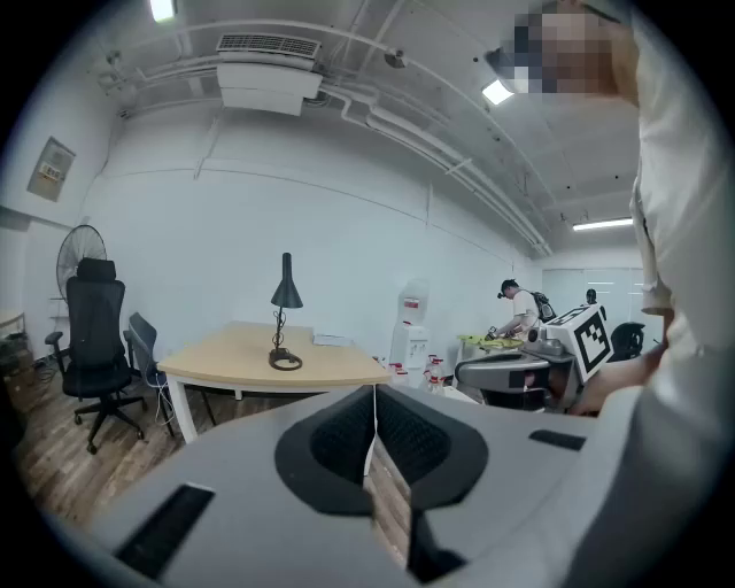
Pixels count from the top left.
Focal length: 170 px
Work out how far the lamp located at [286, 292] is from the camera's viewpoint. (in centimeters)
The depth is 71 centimeters.
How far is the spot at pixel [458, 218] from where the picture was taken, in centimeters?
Approximately 229 centimeters.
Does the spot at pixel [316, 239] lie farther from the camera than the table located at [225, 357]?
Yes.
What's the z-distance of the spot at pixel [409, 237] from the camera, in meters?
Somewhere near 1.95 meters.
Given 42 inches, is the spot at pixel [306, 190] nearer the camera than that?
No.
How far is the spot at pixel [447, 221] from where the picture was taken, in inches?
Somewhere near 86 inches.
